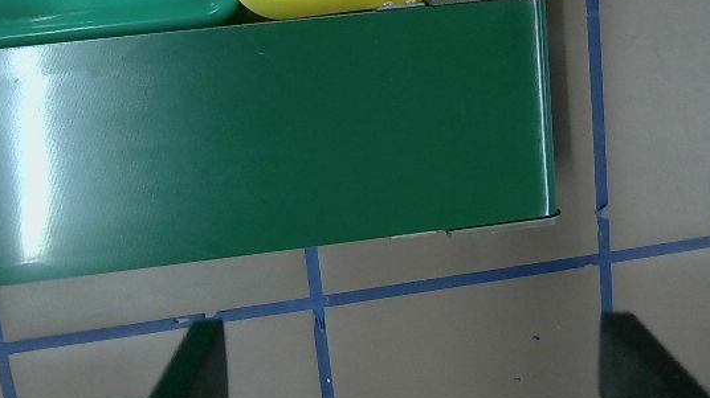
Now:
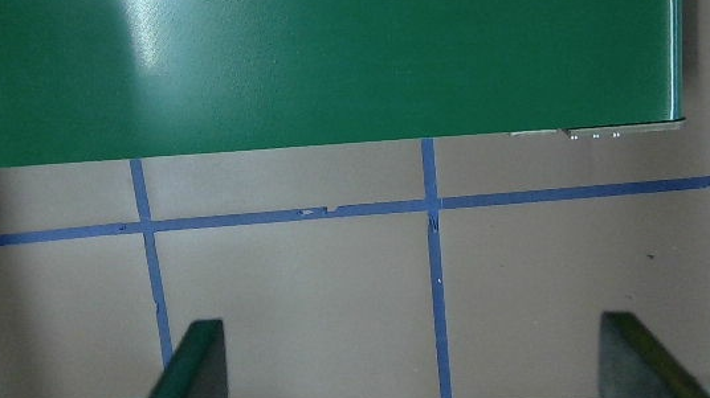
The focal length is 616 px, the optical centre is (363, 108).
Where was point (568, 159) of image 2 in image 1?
[453, 247]
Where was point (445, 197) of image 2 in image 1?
[330, 294]
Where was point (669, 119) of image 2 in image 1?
[545, 215]
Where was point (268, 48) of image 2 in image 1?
[126, 162]
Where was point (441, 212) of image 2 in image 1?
[327, 309]
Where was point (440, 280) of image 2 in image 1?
[329, 380]
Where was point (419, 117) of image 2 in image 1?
[295, 227]
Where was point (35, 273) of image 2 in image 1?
out of view
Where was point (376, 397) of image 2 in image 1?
out of view
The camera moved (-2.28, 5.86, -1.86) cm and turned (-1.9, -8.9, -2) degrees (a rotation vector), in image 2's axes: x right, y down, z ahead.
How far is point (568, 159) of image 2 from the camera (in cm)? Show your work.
In image 1: (453, 247)
Lens distortion: small
Corrected for the turn = (453, 247) rotated by (1.9, 8.9, 2) degrees = (548, 235)
Disparity in y = 235 − 159 = 76 px
Pixels from centre = 235 − 108 = 127 px
Depth = (focal length × move down − pixels from centre × move ahead) ÷ disparity = (616 × 5.86 − 127 × (-1.86)) ÷ 76 = (3609.76 − (-236.22)) ÷ 76 = 3845.98 ÷ 76 = 50.6 cm
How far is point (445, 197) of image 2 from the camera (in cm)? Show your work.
In image 1: (330, 294)
Lens distortion: small
Corrected for the turn = (330, 294) rotated by (1.9, 8.9, 2) degrees = (420, 273)
Disparity in y = 273 − 197 = 76 px
Pixels from centre = 273 − 108 = 165 px
Depth = (focal length × move down − pixels from centre × move ahead) ÷ disparity = (616 × 5.86 − 165 × (-1.86)) ÷ 76 = (3609.76 − (-306.9)) ÷ 76 = 3916.66 ÷ 76 = 51.5 cm
